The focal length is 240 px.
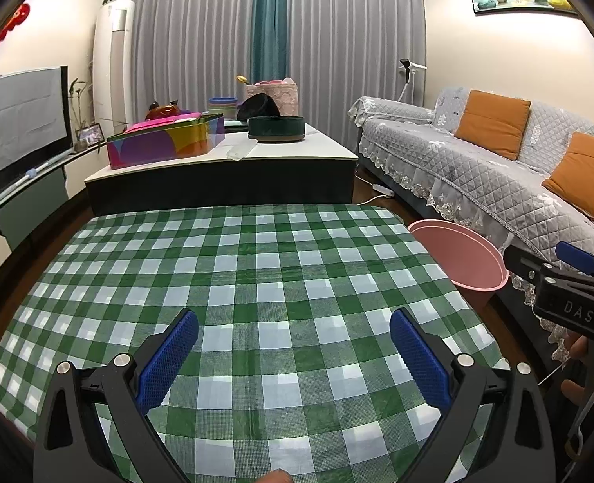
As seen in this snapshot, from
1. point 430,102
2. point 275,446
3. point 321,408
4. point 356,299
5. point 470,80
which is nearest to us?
point 275,446

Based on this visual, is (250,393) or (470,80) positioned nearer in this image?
(250,393)

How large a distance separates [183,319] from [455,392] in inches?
4.33

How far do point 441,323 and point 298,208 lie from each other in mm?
321

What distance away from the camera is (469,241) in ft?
1.592

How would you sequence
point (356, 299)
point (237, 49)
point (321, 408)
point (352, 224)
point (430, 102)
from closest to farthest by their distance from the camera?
point (321, 408), point (356, 299), point (352, 224), point (237, 49), point (430, 102)

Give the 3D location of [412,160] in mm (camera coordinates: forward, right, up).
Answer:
(1041, 567, 396)

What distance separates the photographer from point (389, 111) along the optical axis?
157.4 centimetres

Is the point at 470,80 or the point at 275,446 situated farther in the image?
the point at 470,80

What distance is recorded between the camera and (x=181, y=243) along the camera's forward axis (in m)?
0.356

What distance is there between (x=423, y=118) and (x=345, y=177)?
5.772ft

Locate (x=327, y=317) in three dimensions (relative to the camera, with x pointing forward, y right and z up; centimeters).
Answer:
(24.7, 3.3, -8.1)

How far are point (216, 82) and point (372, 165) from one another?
1.557m

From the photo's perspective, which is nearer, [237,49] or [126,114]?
[126,114]

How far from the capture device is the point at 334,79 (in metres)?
1.868

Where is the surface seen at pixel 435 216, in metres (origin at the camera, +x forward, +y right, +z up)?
(0.915, 0.598, 0.110)

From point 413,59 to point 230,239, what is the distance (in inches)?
104.59

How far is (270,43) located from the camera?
1566 millimetres

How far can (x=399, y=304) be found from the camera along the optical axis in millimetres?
261

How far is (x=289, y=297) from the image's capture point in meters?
0.271

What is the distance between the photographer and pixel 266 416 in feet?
0.511

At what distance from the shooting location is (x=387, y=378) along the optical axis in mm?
184

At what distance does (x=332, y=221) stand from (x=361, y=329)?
234mm
